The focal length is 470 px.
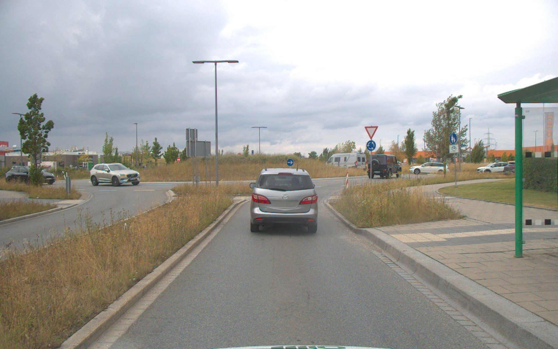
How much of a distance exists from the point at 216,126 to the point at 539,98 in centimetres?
2074

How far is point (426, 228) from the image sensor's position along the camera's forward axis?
35.9 ft

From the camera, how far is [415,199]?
13361 millimetres

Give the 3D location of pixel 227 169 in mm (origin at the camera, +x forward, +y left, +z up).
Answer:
(41002, 4924, 158)

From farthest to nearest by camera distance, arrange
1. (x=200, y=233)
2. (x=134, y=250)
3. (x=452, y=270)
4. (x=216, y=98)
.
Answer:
(x=216, y=98) → (x=200, y=233) → (x=134, y=250) → (x=452, y=270)

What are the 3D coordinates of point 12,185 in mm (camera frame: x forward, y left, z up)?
(36361, 20978, -1015)

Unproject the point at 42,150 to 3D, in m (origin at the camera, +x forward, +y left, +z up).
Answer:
(31.53, 16.22, 1.36)

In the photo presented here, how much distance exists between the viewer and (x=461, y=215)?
12678 millimetres

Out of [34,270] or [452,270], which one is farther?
[452,270]

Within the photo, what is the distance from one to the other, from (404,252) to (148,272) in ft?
14.1

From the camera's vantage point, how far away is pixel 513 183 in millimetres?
26882

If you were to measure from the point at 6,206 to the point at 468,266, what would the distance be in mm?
18860

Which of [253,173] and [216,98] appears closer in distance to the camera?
[216,98]

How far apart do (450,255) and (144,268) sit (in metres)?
4.71

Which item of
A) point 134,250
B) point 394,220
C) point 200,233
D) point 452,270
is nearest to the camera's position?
point 452,270

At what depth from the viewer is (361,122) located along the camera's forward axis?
27.0m

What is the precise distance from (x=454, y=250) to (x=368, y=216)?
4956 mm

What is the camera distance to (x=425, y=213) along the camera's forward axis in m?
12.8

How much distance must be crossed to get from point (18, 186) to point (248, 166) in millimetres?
18048

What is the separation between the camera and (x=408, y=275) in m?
7.14

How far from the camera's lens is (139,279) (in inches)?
244

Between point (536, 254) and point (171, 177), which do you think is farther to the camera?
point (171, 177)

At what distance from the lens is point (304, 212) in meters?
11.4
